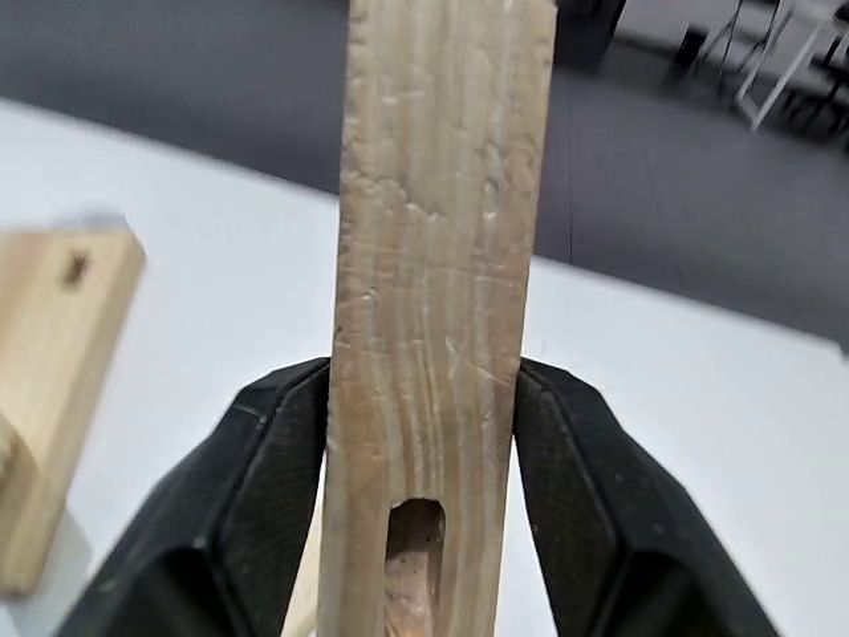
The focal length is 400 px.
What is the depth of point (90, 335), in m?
0.269
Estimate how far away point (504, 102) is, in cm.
8.3
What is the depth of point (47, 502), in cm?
21.9
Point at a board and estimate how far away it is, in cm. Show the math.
Position in the image: (446, 98)
Edges: (336, 313), (521, 323)
Apparent span = √((521 − 336)² + (323 − 313)²) = 185 px
True span ≈ 3.9 cm
Depth = focal length × true span ÷ apparent span = 400 × 3.9 ÷ 185 = 8.4 cm
